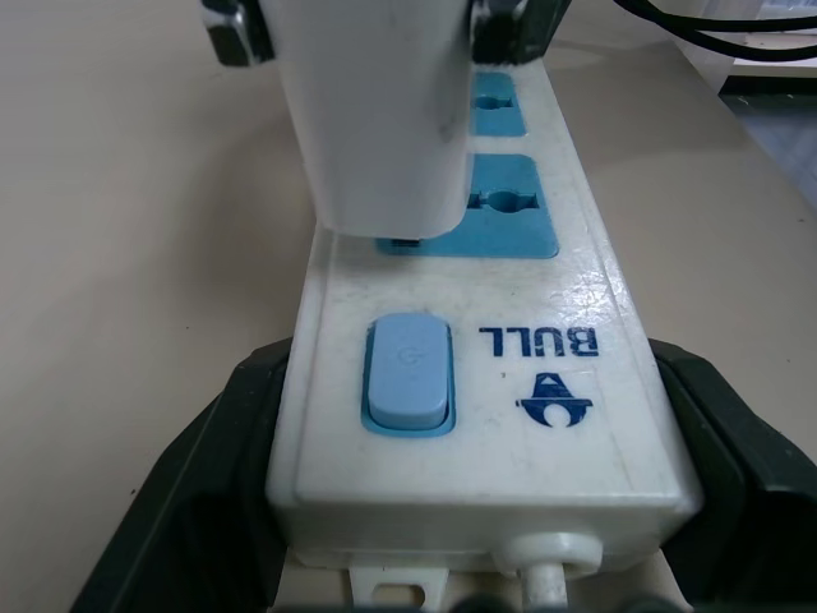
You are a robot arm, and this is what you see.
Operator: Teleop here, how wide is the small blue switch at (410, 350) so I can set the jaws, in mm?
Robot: 12 millimeters
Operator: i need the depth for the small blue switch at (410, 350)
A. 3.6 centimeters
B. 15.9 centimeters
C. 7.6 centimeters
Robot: C. 7.6 centimeters
